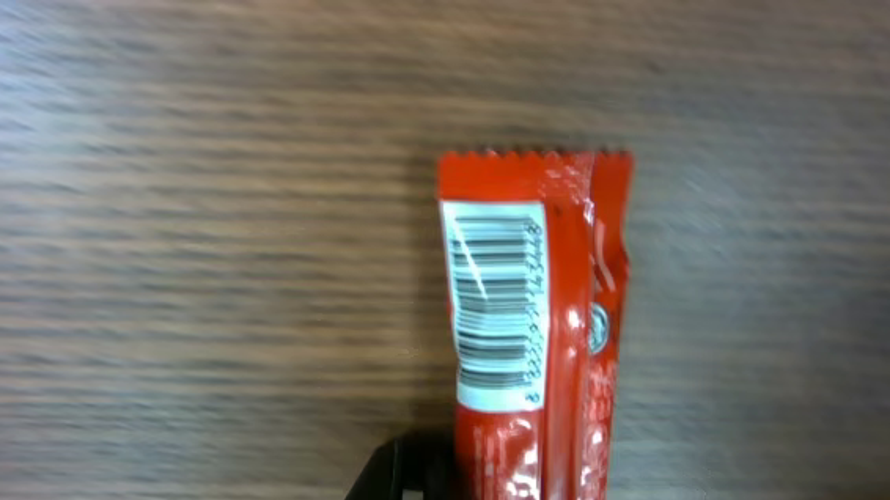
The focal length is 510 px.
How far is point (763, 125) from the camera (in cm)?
8.4
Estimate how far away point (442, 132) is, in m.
0.08
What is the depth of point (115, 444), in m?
0.09
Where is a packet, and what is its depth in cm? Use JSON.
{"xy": [532, 205], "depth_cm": 7.7}
